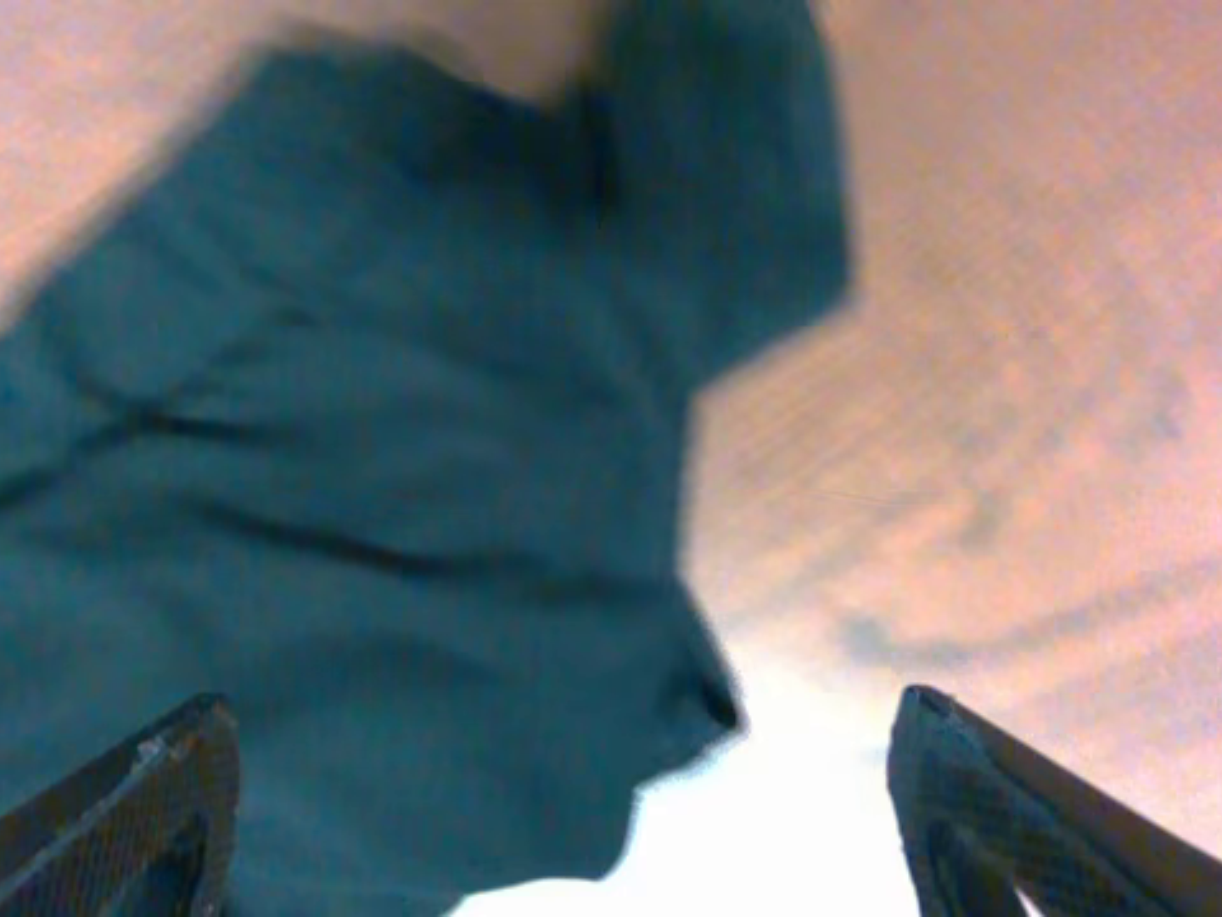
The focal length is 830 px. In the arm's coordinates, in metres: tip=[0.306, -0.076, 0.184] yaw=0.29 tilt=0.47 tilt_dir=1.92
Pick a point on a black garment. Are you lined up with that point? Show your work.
Black garment: pixel (286, 485)
Spot straight below the gripper: (576, 578)
Offset right in the picture: about -0.102 m
Offset up in the picture: about 0.032 m
Picture right, in the arm's axes = (cos(yaw), sin(yaw)) = (cos(0.29), sin(0.29)) = (0.958, 0.286)
Picture up, in the arm's axes = (-sin(yaw), cos(yaw)) = (-0.286, 0.958)
Move = offset right * picture right + offset up * picture up = -0.102 * (0.958, 0.286) + 0.032 * (-0.286, 0.958) = (-0.107, 0.001) m
Target = tip + move = (0.306, -0.076) + (-0.107, 0.001) = (0.199, -0.075) m
Distance to move = sqrt((-0.107)^2 + 0.001^2) = 0.107 m
Lined up (within 0.02 m)? 0.107 >= 0.02, so no
